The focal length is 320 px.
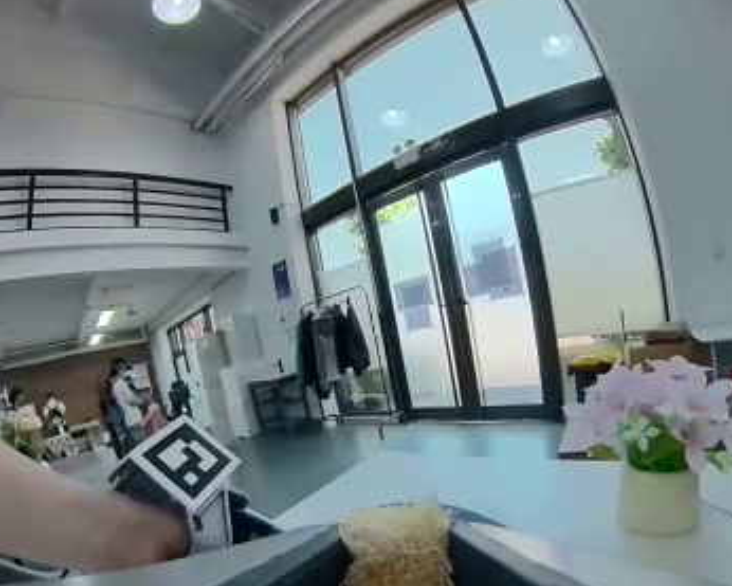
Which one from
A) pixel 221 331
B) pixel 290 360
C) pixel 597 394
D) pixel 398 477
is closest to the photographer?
pixel 597 394

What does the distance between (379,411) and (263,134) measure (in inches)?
152.98

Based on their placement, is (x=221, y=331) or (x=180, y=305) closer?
(x=221, y=331)

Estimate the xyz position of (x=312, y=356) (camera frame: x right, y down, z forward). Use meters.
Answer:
(-0.587, 0.668, 3.366)

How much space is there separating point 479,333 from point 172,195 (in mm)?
4185

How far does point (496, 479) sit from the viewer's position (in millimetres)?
428

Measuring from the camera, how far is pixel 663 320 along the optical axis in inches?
69.44

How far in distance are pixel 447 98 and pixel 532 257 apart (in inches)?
69.53

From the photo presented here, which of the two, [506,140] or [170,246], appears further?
[170,246]

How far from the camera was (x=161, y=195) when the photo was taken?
3940mm

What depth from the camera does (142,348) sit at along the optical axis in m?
5.856

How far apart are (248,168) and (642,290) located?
4.729 metres

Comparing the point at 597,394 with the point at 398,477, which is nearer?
the point at 597,394

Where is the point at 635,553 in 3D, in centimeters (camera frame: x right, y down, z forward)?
(27.7, 25.3, 18.7)

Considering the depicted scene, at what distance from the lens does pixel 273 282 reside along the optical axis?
4.082 meters

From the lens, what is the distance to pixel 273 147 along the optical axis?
4.048m

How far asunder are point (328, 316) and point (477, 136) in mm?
2217

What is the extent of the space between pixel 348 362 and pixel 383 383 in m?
0.534

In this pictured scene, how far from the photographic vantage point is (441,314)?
9.683 ft

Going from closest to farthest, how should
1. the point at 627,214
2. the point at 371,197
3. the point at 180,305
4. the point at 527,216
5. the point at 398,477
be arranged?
the point at 398,477
the point at 627,214
the point at 527,216
the point at 371,197
the point at 180,305

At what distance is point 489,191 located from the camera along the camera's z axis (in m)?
2.693

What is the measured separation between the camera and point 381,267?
11.086 ft

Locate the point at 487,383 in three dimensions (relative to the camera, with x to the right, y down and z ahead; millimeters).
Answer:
(1100, 798, 2655)
